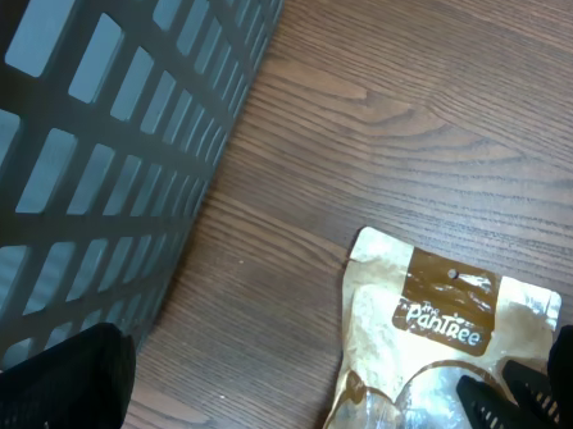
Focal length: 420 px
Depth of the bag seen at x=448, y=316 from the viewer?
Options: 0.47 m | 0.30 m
0.30 m
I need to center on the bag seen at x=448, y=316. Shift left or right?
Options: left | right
right
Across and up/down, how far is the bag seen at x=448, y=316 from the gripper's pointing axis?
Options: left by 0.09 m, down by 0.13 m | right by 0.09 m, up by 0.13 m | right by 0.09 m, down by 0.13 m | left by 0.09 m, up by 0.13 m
right by 0.09 m, down by 0.13 m
